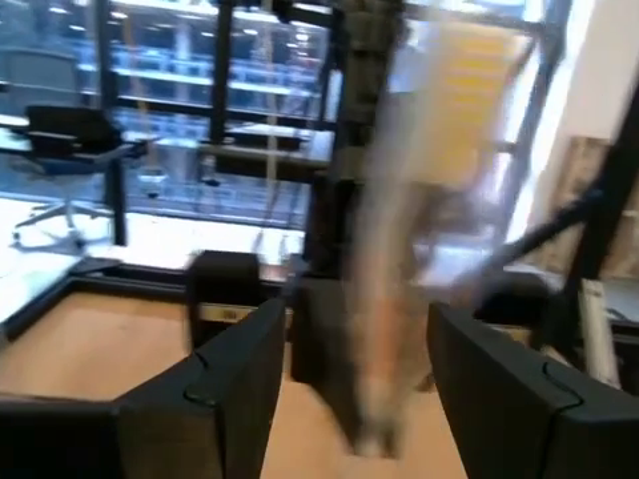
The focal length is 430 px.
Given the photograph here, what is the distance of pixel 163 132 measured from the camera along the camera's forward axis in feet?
10.527

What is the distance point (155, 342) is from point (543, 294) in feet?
1.491

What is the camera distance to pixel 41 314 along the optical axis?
54.4 cm

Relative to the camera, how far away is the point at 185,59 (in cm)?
310.1

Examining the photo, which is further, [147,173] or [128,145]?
[147,173]

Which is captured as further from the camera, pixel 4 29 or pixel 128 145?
pixel 4 29

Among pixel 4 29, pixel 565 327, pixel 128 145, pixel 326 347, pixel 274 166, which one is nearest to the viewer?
pixel 326 347

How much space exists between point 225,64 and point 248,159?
233mm

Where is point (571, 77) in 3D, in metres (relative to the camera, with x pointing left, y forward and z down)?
(-1.723, 2.943, -1.105)

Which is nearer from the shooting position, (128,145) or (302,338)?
(302,338)

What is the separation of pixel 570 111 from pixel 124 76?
3.173 m

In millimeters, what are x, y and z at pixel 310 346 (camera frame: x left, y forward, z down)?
(4, 202, 50)

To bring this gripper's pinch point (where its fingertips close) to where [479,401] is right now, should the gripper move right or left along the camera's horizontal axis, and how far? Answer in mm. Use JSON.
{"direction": "right", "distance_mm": 20}

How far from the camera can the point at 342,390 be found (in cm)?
16.3

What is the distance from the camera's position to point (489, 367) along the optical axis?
75 millimetres

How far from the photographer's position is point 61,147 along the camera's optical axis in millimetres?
1698

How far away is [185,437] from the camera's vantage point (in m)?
0.047

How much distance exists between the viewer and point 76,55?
2980 millimetres

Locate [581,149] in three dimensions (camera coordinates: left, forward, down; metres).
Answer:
(-1.862, 3.067, -0.639)

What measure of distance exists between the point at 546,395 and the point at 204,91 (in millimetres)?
3414

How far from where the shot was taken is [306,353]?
206 millimetres

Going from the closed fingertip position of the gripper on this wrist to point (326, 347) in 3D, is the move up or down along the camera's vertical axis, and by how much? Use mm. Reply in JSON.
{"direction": "down", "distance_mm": 26}

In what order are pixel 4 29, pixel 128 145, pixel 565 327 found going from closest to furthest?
pixel 565 327 → pixel 128 145 → pixel 4 29

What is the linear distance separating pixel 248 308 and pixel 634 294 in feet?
11.898

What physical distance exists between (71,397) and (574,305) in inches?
25.41

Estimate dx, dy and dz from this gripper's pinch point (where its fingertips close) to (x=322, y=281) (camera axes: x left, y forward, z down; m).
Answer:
(0.008, 0.104, 0.001)

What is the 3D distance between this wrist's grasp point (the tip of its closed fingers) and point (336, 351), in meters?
0.073
